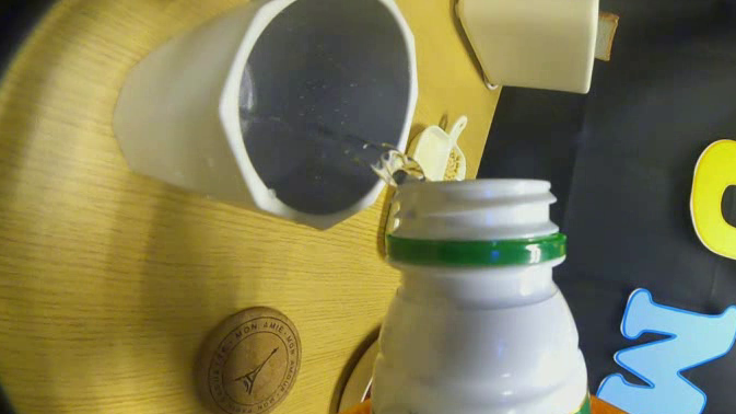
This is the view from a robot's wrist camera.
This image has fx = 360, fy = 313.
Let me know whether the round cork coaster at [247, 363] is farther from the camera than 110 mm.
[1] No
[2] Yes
2
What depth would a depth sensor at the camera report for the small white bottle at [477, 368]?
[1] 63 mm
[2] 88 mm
1
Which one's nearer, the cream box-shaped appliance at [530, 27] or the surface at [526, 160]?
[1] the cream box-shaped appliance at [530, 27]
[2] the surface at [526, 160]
1
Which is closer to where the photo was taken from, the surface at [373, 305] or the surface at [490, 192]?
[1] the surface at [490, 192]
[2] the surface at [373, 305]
1
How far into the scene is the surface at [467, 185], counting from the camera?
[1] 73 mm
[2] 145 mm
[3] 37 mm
1
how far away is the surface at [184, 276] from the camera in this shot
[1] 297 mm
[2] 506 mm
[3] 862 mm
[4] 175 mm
4
